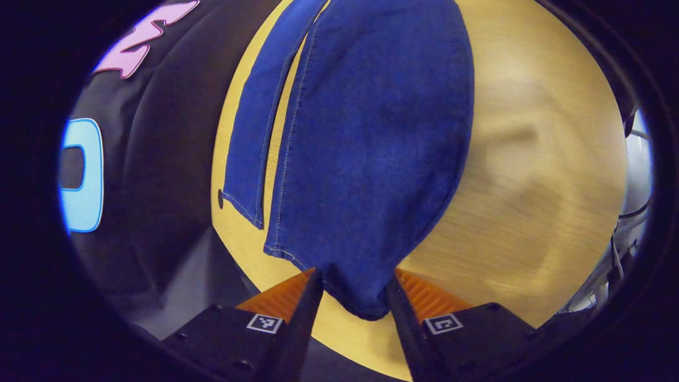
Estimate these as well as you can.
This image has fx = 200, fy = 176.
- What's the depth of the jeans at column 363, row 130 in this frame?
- 135 millimetres
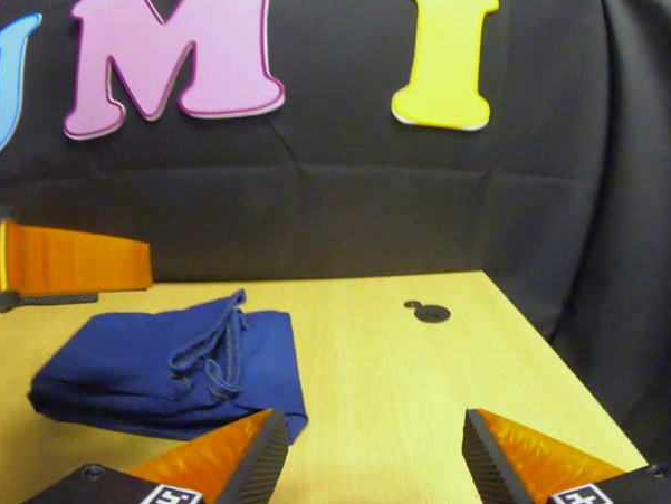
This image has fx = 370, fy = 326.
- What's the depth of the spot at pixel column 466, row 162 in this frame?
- 498 millimetres
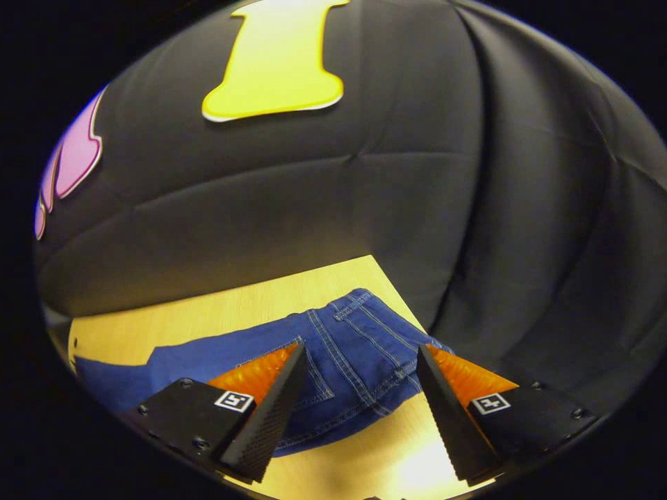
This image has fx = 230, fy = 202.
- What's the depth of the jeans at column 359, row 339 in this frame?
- 211 millimetres
